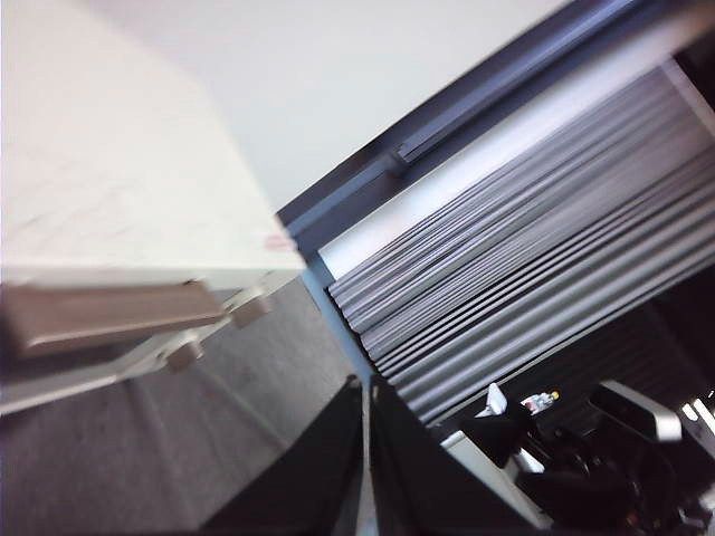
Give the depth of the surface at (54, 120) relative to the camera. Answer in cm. Estimated at 25.1 centimetres.
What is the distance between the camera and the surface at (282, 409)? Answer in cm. Roughly 70.6 centimetres from the viewpoint.
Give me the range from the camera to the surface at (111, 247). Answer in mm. Roughly 233 millimetres from the viewpoint.
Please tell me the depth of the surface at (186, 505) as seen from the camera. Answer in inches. 18.2 inches, roughly.
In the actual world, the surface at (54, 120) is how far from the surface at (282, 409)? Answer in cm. Estimated: 53.0 centimetres.
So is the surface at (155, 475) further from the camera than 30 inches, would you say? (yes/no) no
